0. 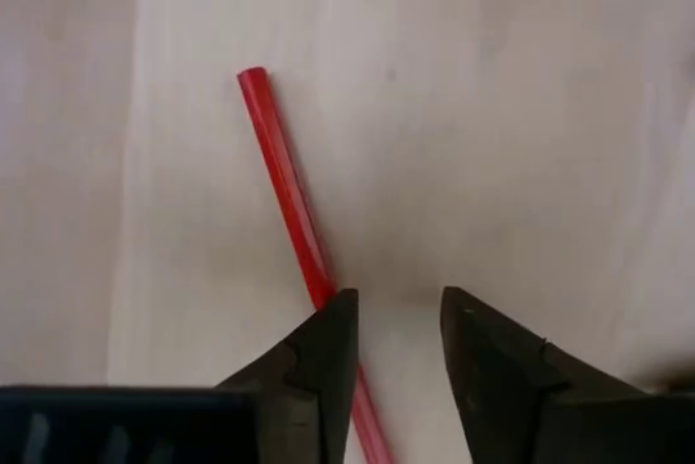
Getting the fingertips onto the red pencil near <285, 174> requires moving 2.9 cm left, 3.3 cm up and 1.1 cm forward.
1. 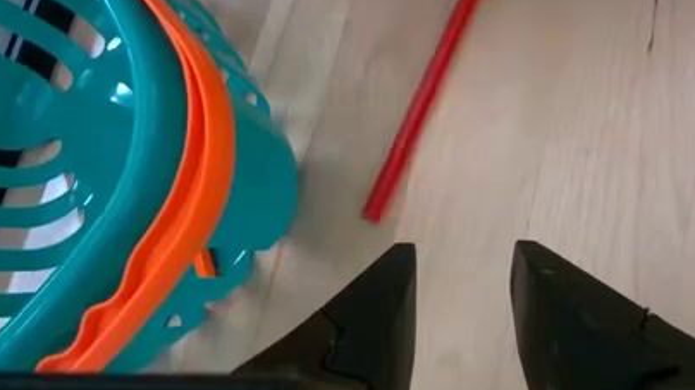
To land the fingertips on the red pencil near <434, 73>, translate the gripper 0.2 cm left, 1.9 cm up and 11.8 cm forward.
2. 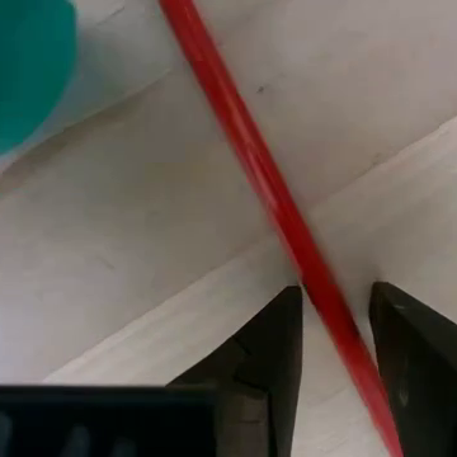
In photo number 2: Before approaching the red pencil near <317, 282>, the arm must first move 0.4 cm left and 1.3 cm up.
